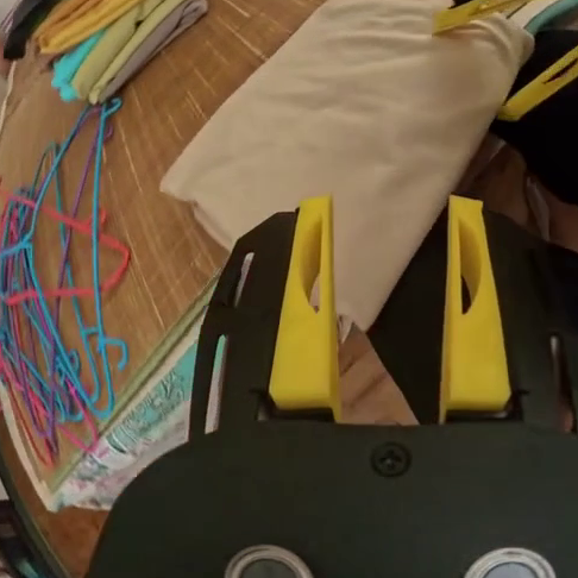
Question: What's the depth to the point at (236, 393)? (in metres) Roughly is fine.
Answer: 0.08 m.

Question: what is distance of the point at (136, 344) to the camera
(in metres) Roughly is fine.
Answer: 0.37 m.

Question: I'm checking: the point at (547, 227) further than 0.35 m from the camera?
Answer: Yes.

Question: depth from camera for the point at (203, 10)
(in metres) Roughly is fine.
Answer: 0.43 m.

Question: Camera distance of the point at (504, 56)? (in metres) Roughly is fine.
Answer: 0.17 m.

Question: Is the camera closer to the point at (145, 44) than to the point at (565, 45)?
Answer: No.

